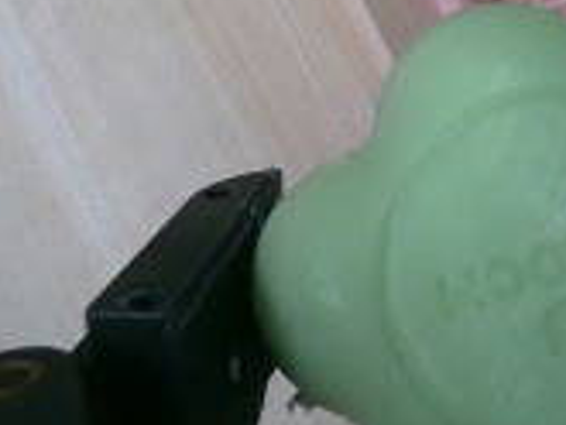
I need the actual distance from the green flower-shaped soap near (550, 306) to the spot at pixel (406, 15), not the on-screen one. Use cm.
14.4 centimetres.

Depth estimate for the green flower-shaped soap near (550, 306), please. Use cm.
6.5 centimetres.

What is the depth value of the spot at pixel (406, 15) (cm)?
19.5 centimetres.

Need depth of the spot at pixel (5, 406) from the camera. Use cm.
6.8 centimetres.

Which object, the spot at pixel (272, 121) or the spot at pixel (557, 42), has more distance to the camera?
The spot at pixel (272, 121).

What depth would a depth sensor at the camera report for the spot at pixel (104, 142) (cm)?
21.0 centimetres.

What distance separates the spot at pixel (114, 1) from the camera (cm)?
21.0 centimetres.

